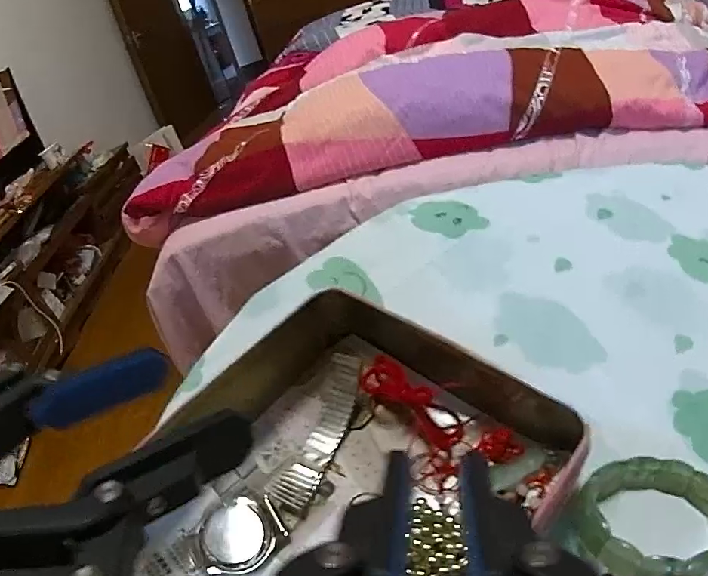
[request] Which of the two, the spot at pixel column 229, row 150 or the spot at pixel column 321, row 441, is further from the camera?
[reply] spot at pixel column 229, row 150
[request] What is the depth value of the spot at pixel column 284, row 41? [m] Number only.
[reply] 2.87
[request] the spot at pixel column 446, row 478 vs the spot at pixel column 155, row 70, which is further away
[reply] spot at pixel column 155, row 70
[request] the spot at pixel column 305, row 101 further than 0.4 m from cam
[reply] Yep.
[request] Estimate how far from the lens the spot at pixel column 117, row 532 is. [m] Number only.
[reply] 0.08
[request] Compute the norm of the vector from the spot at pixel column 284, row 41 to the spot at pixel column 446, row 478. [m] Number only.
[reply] 3.28
